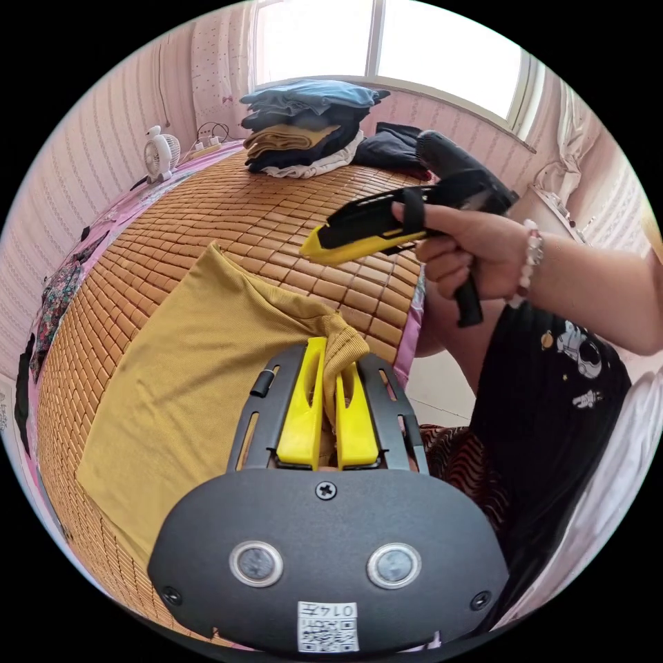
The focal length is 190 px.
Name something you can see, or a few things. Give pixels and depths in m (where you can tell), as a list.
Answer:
- yellow t-shirt (193, 373)
- bamboo mat (228, 207): 0.314 m

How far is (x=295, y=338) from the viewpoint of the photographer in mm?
183

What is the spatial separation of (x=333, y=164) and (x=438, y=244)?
1.496ft

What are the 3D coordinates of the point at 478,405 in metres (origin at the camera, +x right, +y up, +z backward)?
(0.181, -0.085, -0.196)

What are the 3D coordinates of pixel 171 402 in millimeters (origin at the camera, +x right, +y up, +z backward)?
(-165, -66, -148)

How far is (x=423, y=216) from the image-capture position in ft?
0.38

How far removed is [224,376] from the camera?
0.559 feet

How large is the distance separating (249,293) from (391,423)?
188 mm

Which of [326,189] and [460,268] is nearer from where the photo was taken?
[460,268]

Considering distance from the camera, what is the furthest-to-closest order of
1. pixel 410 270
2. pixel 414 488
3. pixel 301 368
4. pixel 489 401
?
pixel 410 270 → pixel 489 401 → pixel 301 368 → pixel 414 488

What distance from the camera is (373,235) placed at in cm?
13.1

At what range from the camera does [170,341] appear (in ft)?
0.58

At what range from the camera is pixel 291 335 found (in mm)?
184

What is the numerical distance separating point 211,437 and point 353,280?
23.1cm

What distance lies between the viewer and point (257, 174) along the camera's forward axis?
1.295ft

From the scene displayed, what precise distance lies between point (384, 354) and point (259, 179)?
20.21 inches

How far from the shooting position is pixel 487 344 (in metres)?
0.19

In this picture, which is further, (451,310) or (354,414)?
(451,310)
